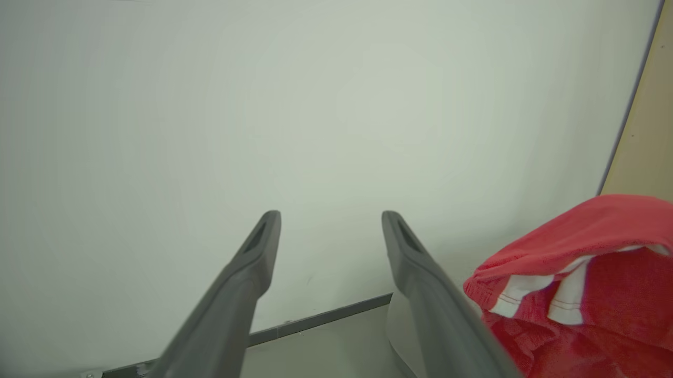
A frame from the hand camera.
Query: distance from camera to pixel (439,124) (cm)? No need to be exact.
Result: I'd estimate 80cm.
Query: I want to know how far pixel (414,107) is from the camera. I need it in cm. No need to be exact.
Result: It's 67cm away.
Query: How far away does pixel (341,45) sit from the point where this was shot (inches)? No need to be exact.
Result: Estimated at 22in.
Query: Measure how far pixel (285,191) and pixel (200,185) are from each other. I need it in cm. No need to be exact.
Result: Somewhere around 20cm.
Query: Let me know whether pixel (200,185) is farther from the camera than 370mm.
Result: yes
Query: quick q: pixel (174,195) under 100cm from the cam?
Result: yes
